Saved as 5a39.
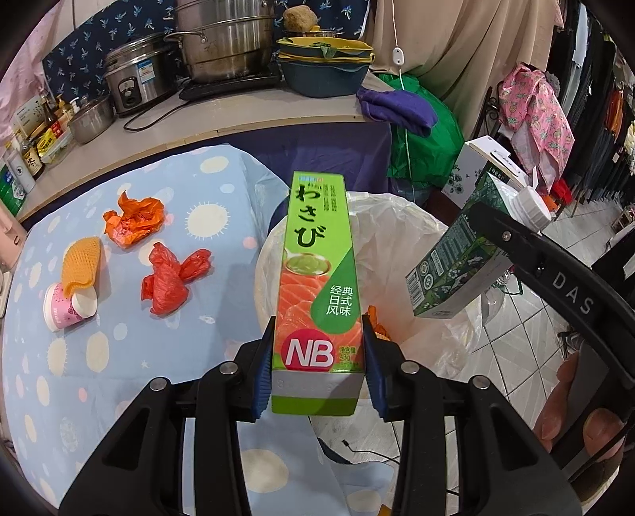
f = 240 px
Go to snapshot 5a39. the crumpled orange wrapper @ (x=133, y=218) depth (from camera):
28.6 centimeters
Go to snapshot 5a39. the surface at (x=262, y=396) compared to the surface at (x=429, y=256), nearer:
The surface at (x=262, y=396)
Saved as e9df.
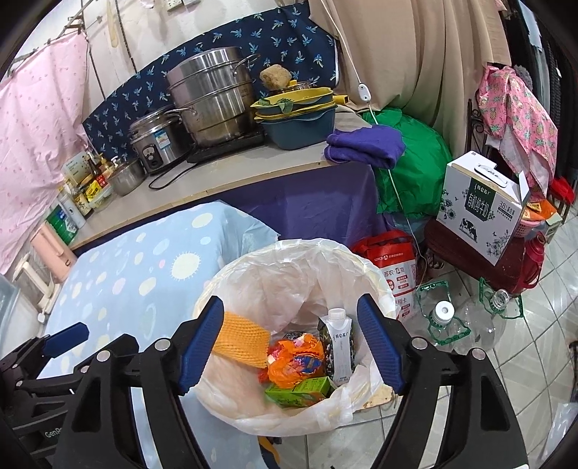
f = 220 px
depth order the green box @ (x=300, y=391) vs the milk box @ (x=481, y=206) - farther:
The milk box
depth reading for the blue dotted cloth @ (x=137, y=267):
41.2 centimeters
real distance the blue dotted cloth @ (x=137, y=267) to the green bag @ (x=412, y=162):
78.1 centimeters
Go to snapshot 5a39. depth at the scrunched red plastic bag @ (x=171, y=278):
22.8 centimeters
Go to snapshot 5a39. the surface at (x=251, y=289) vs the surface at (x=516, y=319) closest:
The surface at (x=251, y=289)
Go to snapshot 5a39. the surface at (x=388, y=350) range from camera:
8.8 centimeters
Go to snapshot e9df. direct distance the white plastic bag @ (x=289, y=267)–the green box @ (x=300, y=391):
19.4 centimeters
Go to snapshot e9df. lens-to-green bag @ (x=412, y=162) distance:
57.1 centimeters
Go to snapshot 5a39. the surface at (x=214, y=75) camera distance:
47.0 centimeters
